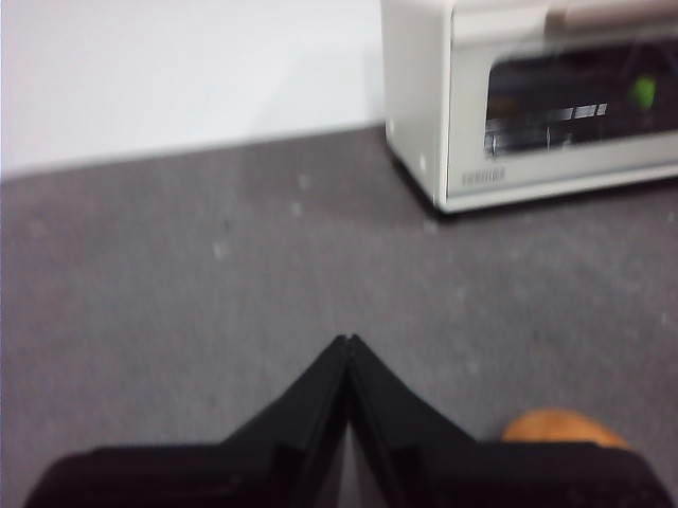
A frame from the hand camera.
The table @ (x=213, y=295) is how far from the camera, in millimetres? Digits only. 407
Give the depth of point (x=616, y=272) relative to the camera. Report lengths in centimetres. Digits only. 39.0
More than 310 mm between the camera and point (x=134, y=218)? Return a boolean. True
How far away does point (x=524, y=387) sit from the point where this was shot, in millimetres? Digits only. 300
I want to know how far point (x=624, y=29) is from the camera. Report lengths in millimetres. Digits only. 385
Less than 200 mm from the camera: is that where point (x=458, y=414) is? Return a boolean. False
